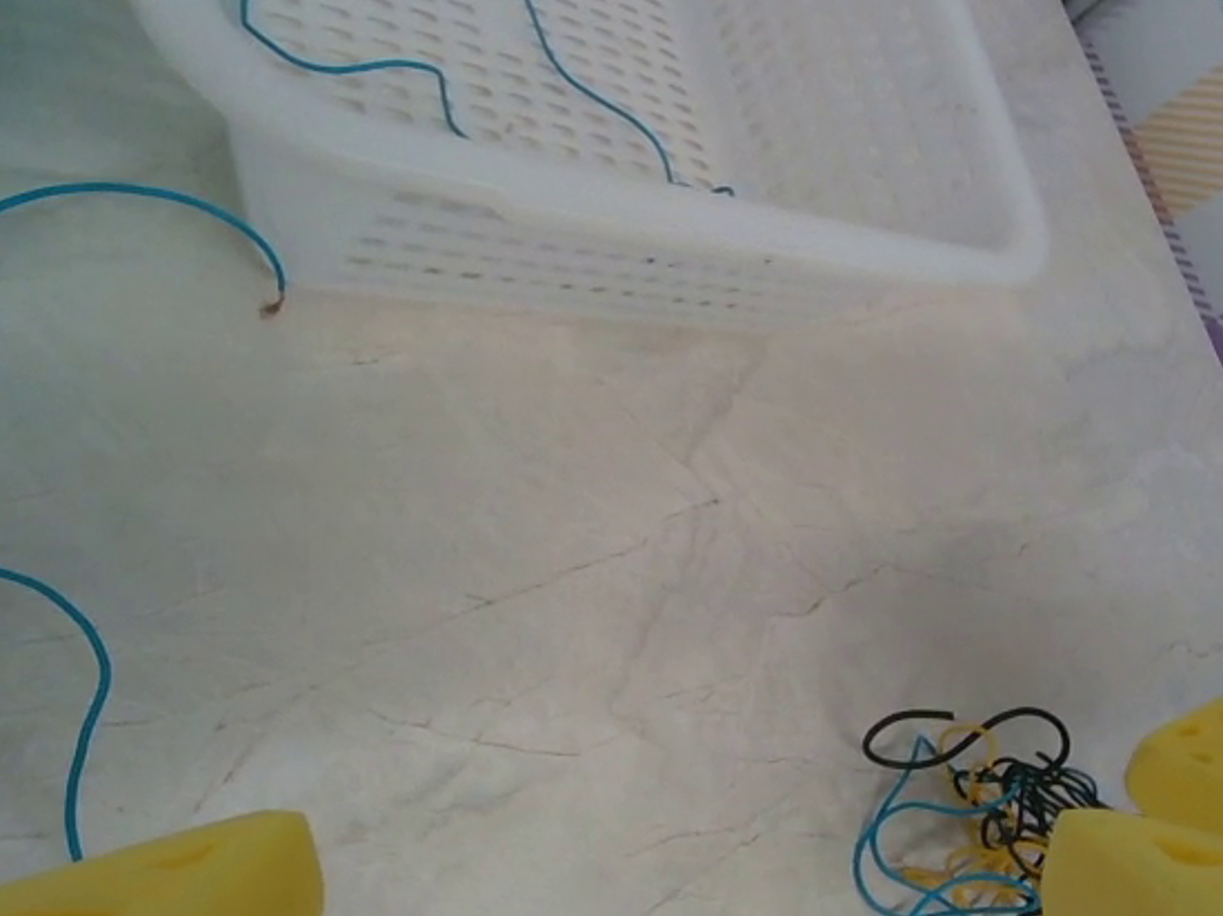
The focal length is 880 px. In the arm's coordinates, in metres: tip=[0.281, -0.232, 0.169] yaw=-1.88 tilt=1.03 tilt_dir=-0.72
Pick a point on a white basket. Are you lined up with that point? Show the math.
White basket: pixel (848, 112)
Where the gripper would land, going straight down: (331, 911)
Offset right in the image ≈ 0.131 m
Offset up in the image ≈ 0.281 m
Image right, in the arm's axes = (cos(yaw), sin(yaw)) = (cos(-1.88), sin(-1.88)) = (-0.304, -0.953)
Image up, in the arm's axes = (-sin(yaw), cos(yaw)) = (0.953, -0.304)
Move = offset right × image right + offset up × image up = 0.131 × (-0.304, -0.953) + 0.281 × (0.953, -0.304) = (0.228, -0.210) m
New position = tip + move = (0.281, -0.232) + (0.228, -0.210) = (0.509, -0.442) m
Length of the move = √(0.228² + (-0.210)²) = 0.310 m
Lined up (within 0.02 m)? 0.310 ≥ 0.02, so no
